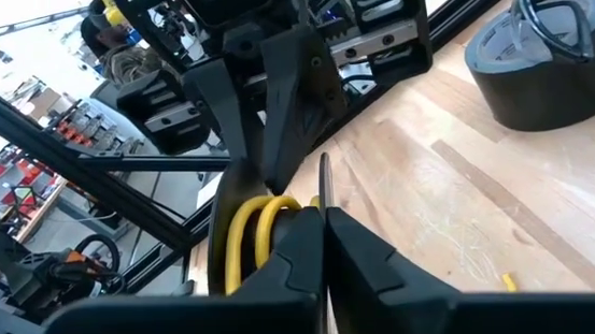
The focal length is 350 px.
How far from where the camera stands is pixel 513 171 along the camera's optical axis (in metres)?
0.308

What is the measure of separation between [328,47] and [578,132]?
0.250 meters

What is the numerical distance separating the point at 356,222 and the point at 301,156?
0.081 meters

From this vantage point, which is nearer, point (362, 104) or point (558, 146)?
point (558, 146)

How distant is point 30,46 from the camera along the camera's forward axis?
12.410 ft

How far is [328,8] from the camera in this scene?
7.534ft

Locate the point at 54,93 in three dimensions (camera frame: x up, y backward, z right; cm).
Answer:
(85.5, -395.7, -283.9)

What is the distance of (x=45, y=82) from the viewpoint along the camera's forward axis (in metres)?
3.897

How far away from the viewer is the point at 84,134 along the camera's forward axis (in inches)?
161.90

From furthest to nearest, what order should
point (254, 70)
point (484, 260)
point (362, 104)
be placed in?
point (362, 104) → point (484, 260) → point (254, 70)

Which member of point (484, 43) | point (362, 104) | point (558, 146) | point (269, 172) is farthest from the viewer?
point (362, 104)

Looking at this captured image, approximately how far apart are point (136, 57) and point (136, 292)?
1819 mm

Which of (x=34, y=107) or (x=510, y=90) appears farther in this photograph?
(x=34, y=107)

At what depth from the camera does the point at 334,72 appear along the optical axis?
181 mm

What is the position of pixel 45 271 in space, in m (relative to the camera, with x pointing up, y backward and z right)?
(-0.189, -0.615, -0.456)

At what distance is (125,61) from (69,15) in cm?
268.2

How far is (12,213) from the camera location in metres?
2.837

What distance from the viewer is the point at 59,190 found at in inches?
117.10

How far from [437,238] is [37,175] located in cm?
392.5

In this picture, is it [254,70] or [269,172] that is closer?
[269,172]

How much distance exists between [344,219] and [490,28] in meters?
0.337

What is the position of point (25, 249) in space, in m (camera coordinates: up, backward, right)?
(-0.154, -0.630, -0.506)

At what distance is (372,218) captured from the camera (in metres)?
0.380
